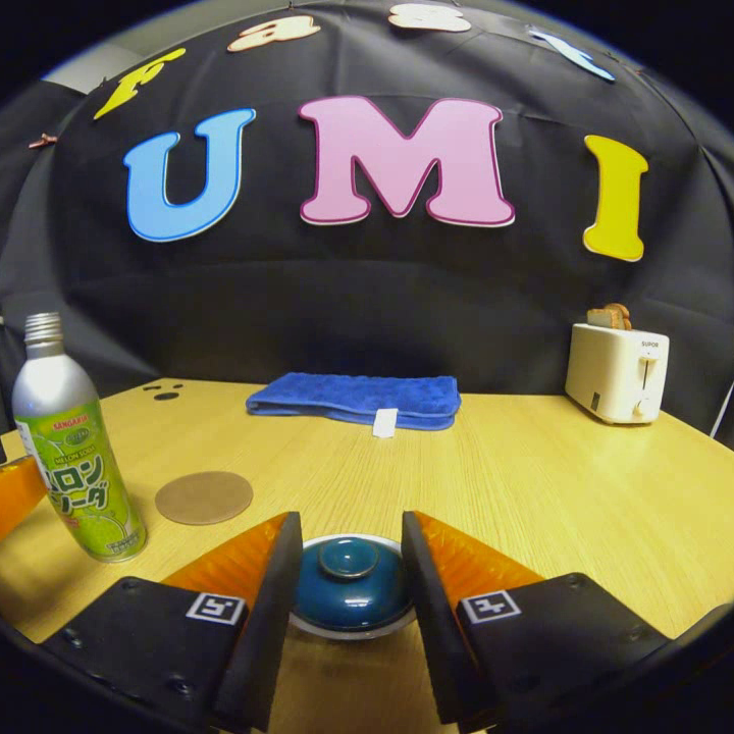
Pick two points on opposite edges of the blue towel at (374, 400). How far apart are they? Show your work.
True size ≈ 36.8 cm
Endpoints: (250, 398), (459, 403)
Size in pixels = √((459 − 250)² + (403 − 398)²) = 209 px
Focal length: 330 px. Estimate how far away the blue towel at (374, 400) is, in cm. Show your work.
Distance = focal length × true size ÷ size in pixels = 330 × 36.8 ÷ 209 = 58.1 cm
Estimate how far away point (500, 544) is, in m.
0.207
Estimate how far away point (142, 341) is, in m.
0.695
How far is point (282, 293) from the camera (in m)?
0.608
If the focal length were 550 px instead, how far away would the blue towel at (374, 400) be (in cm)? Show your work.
Distance = focal length × true size ÷ size in pixels = 550 × 36.8 ÷ 209 = 96.8 cm
